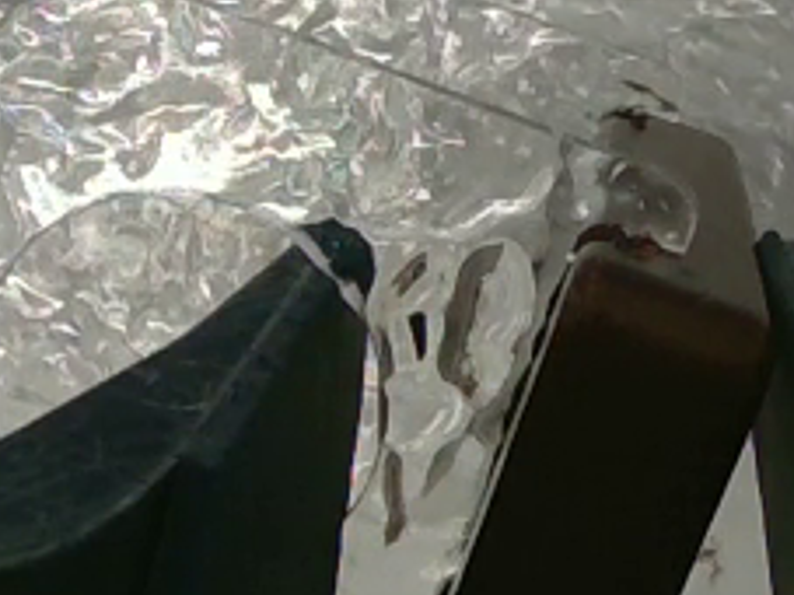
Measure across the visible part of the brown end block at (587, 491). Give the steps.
True size ~ 2.0 cm
Opposite edges: (497, 458), (704, 534)
Apparent size = sqrt((704 - 497)**2 + (534 - 458)**2) = 221 px
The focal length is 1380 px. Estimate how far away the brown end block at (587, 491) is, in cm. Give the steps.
Distance from the camera = focal length * true size / apparent size = 1380 * 2.0 / 221 = 12.5 cm
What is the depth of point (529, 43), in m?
0.215
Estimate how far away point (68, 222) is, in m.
0.206
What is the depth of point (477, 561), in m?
0.124
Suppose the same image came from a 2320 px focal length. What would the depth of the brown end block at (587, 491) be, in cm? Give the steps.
Distance from the camera = focal length * true size / apparent size = 2320 * 2.0 / 221 = 21.0 cm
